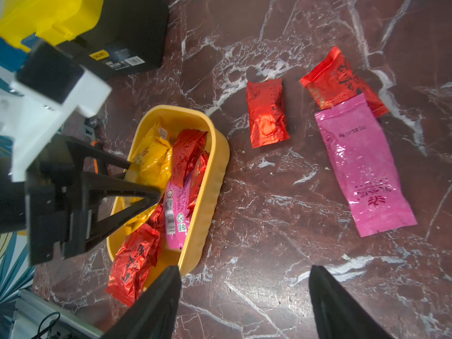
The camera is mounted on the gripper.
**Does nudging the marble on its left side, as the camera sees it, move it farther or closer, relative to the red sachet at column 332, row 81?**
farther

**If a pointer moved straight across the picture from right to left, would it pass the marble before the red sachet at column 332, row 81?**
yes

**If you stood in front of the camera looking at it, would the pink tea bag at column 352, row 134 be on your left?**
yes

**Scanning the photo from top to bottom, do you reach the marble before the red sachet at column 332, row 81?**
no

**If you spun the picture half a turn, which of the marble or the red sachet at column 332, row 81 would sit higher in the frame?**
the marble

